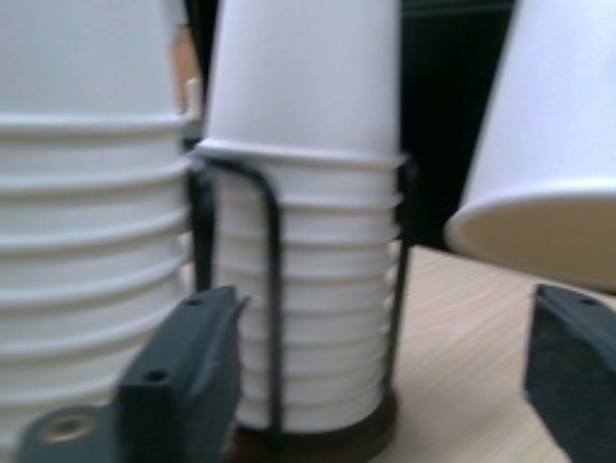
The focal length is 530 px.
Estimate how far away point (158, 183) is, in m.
0.15
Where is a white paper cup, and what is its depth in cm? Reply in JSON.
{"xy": [304, 69], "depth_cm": 19.0}
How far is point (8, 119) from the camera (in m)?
0.12
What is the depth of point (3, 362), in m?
0.14
